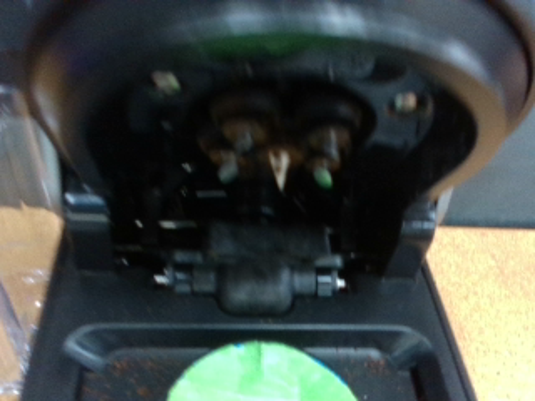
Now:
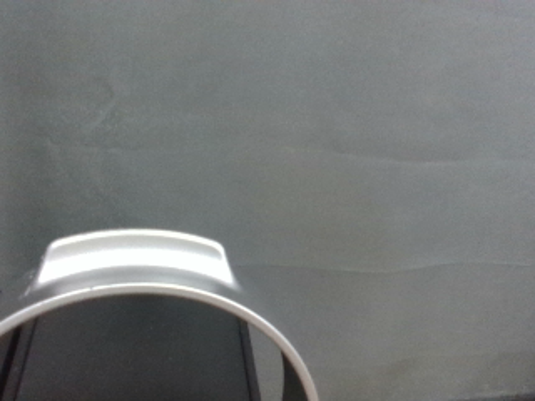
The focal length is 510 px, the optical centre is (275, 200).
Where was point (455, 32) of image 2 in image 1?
out of view
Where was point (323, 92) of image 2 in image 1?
out of view
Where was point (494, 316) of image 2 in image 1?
out of view
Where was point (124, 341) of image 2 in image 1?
out of view
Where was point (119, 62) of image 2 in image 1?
out of view
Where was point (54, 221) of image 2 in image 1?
out of view
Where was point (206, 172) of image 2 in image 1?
out of view
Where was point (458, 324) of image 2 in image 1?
out of view
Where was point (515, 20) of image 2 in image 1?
out of view
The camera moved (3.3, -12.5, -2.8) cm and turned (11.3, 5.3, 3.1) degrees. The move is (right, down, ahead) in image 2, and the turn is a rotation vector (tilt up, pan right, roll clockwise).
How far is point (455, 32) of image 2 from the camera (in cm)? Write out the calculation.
Match in image 1: out of view, so can't triangulate
Depth by eye ≈ 45.2 cm
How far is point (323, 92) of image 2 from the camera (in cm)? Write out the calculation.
Match in image 1: out of view, so can't triangulate
Depth by eye ≈ 44.6 cm
